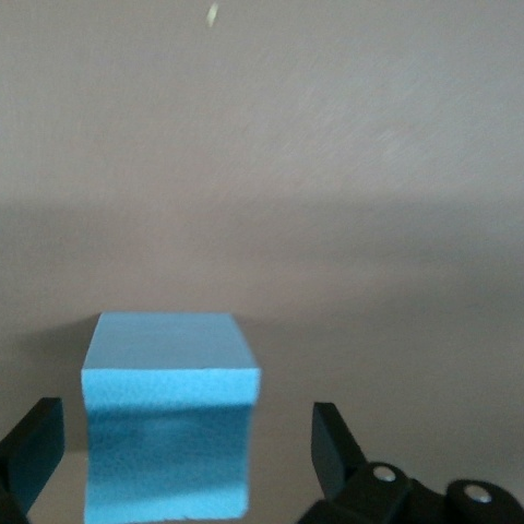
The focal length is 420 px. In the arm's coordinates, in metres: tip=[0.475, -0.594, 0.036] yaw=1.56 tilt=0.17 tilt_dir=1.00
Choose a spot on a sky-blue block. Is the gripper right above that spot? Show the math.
Sky-blue block: at (171, 379)
Going straight down, the gripper lands at: (188, 426)
Offset right in the picture ≈ -0.006 m
Offset up in the picture ≈ 0.031 m
Picture right, in the arm's axes = (cos(yaw), sin(yaw)) = (cos(1.56), sin(1.56)) = (0.011, 1.000)
Picture up, in the arm's axes = (-sin(yaw), cos(yaw)) = (-1.000, 0.011)
Move = offset right · picture right + offset up · picture up = -0.006 · (0.011, 1.000) + 0.031 · (-1.000, 0.011) = (-0.031, -0.006) m
New position = tip + move = (0.475, -0.594) + (-0.031, -0.006) = (0.444, -0.600) m
Length of the move = √((-0.031)² + (-0.006)²) = 0.032 m
Lined up (within 0.02 m)? 0.032 ≥ 0.02, so no
